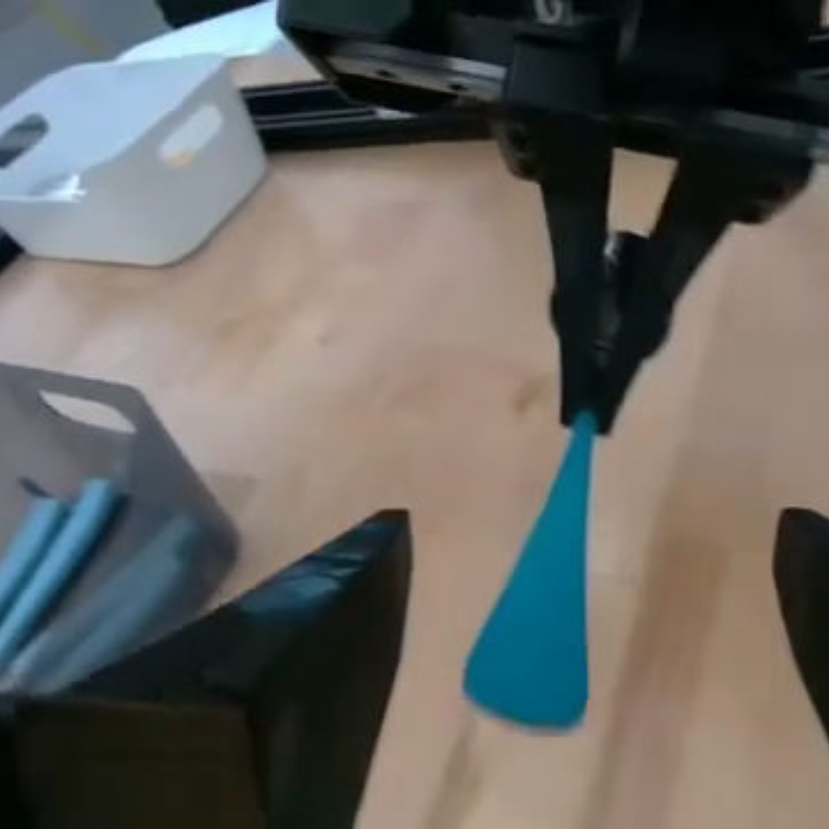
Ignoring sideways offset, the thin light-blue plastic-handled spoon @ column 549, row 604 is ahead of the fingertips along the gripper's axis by 0.01 metres.
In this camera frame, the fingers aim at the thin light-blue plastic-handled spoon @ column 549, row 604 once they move down.
